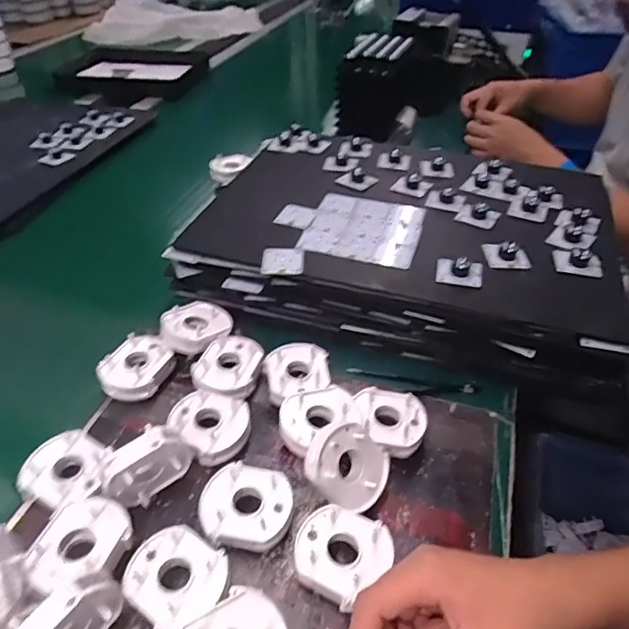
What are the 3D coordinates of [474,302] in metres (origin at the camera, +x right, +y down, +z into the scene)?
(0.160, -0.012, 0.513)

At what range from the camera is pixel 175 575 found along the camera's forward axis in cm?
37.9

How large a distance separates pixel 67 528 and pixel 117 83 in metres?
1.120

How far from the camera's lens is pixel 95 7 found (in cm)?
184.4

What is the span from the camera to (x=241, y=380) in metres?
0.493

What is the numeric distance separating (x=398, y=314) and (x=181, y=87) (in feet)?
3.460

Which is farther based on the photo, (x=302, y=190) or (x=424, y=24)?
(x=424, y=24)

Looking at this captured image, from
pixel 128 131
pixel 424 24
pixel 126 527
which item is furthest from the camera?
pixel 424 24

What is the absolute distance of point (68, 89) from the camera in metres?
1.184

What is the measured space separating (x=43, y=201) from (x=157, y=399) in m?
0.611

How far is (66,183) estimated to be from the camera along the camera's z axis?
37.93 inches

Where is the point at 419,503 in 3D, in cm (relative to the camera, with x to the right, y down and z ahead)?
(8.9, 15.9, 43.1)

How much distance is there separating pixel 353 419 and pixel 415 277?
0.168 meters

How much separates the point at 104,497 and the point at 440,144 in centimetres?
83.8

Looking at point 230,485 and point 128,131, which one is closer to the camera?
point 230,485

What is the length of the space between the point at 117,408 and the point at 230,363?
116 mm

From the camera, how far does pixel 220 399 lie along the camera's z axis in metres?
0.477

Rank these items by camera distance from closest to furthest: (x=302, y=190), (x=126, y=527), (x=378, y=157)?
(x=126, y=527)
(x=302, y=190)
(x=378, y=157)

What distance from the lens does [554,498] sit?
109.7cm

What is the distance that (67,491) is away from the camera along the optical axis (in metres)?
0.408

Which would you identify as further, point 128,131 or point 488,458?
point 128,131

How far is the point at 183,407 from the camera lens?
0.472m

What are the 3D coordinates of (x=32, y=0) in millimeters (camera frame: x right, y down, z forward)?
(-923, -1030, 1680)
